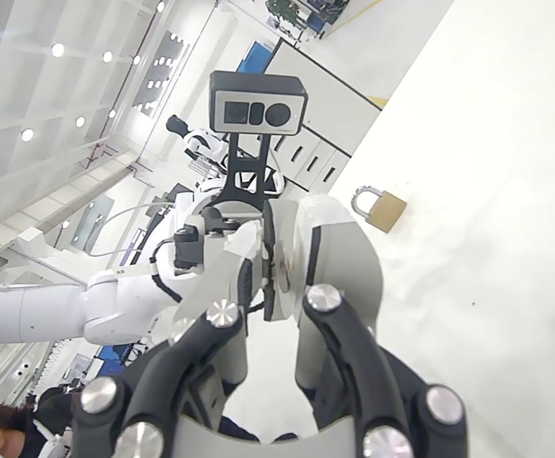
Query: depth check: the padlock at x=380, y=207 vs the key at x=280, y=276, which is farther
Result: The padlock
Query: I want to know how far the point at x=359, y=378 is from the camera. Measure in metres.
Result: ~0.071 metres
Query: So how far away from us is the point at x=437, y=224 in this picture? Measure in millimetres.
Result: ~347 millimetres
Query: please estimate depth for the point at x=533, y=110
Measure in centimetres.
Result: ~30.1 centimetres
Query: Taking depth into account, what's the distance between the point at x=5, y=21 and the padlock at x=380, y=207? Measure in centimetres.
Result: ~462.7 centimetres
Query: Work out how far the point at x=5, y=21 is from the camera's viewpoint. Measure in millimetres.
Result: ~3193 millimetres
